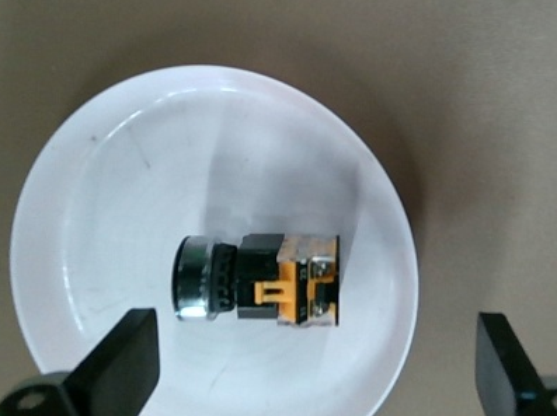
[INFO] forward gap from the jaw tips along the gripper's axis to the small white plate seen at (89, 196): 9.6 cm.
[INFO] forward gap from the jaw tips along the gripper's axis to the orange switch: 5.0 cm.
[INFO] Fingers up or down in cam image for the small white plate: Up.
